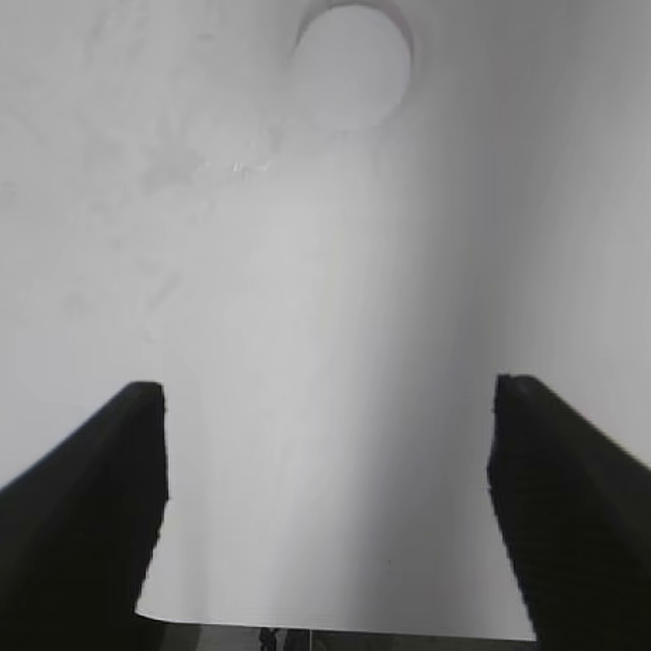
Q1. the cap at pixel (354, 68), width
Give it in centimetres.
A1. About 3.9 cm.

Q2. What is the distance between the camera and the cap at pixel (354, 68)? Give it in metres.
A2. That's 0.230 m.

